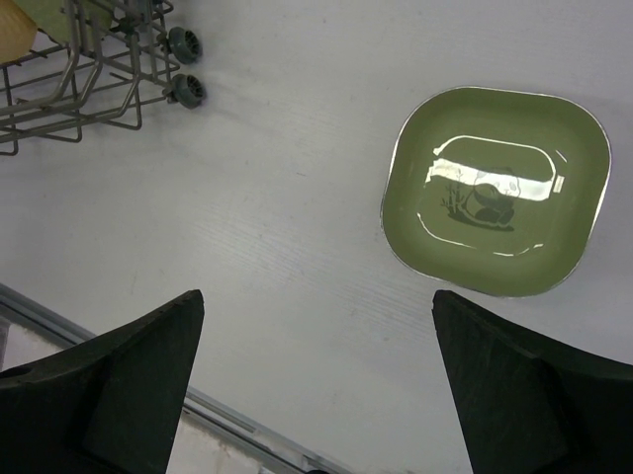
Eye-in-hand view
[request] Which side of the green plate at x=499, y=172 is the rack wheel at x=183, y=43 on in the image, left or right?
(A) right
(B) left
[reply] B
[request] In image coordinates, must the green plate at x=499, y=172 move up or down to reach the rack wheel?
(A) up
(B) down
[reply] A
